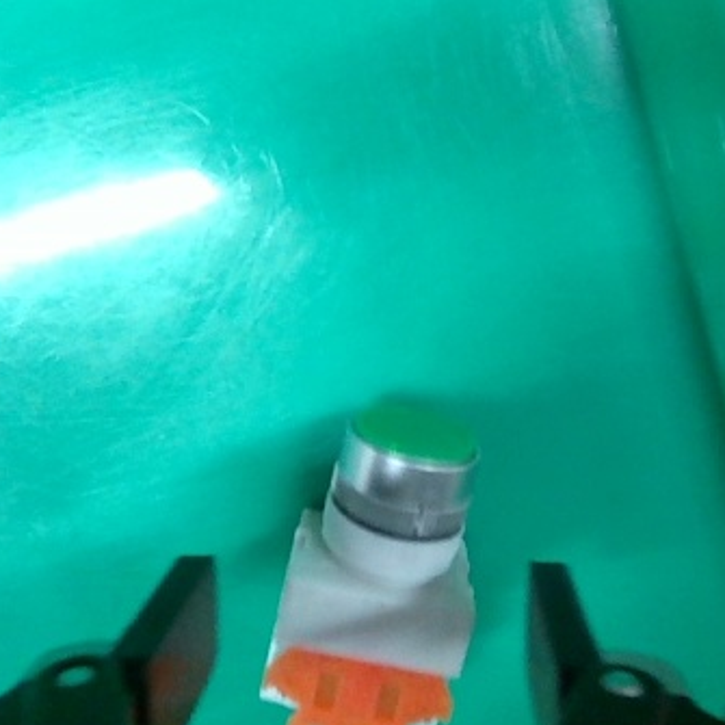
### How far away from the fingertips is the green tray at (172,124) (inches)? Digits only.
4.3

